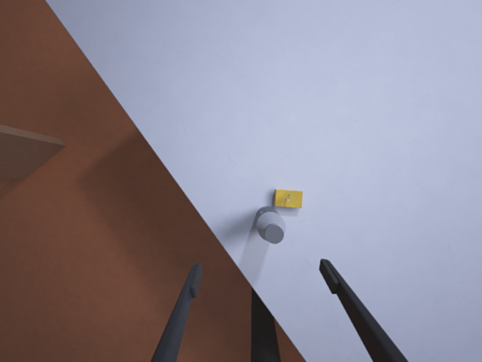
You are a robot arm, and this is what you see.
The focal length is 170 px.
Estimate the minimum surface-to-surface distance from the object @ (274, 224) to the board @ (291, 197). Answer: 0.007 metres
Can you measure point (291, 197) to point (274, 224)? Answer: 0.144 metres
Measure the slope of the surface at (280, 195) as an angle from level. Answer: 0°
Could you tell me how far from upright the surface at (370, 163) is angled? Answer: 90°
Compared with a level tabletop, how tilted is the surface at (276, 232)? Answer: 0°
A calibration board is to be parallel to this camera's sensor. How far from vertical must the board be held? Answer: 86°
